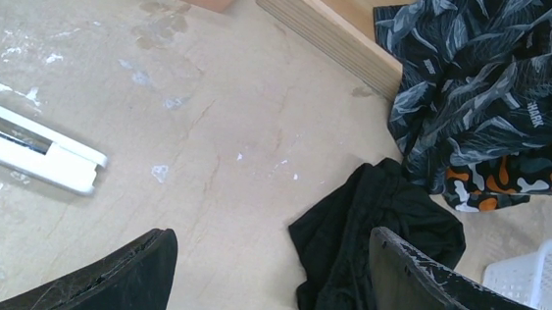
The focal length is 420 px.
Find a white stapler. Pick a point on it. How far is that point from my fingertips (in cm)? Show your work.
Where the fingertips would meet: pixel (271, 238), depth ≈ 14.8 cm
White stapler: pixel (2, 135), depth ≈ 31.4 cm
Forward = object depth − fingertip depth = 31.4 − 14.8 = 16.6 cm
Right of the fingertips ≈ -21.1 cm
Down from the fingertips ≈ -4.8 cm
Distance = √(forward² + right² + down²) = √(16.6² + (-21.1)² + (-4.8)²) = 27.3 cm
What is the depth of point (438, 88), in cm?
52.2
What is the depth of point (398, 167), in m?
0.531
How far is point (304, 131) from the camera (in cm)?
49.2
